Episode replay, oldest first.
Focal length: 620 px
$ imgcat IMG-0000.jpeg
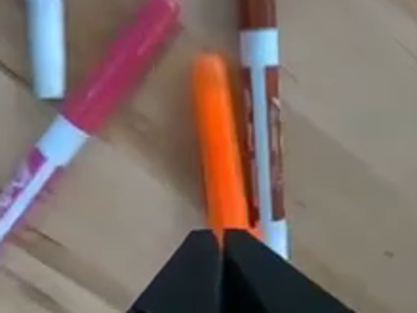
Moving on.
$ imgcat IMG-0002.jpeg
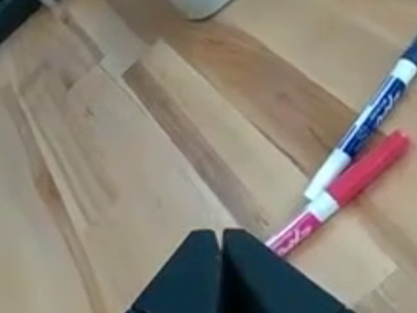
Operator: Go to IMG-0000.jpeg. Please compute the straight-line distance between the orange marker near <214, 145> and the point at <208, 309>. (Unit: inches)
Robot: 4.6 inches
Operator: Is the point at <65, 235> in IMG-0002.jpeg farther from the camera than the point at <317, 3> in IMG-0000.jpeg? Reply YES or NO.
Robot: YES
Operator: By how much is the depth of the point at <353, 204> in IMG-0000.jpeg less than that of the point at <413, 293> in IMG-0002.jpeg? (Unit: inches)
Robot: 2.3 inches
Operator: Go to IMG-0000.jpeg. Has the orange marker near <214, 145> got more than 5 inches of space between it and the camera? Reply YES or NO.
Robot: YES
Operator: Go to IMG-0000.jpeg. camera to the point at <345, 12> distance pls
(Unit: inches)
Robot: 7.7 inches
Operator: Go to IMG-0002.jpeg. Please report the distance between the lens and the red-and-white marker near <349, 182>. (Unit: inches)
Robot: 12.1 inches
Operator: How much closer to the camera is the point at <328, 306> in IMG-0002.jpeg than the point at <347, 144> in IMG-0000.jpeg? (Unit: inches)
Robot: 5.0 inches
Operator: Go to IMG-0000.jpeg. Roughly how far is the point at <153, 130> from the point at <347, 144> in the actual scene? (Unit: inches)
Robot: 2.5 inches
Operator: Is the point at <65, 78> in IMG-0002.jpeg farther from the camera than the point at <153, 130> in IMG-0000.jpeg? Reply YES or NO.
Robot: YES
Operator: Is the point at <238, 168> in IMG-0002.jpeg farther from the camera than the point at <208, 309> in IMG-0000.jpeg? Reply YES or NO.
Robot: YES
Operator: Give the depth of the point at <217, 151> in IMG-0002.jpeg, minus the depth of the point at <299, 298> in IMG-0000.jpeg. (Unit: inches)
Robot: 11.9 inches
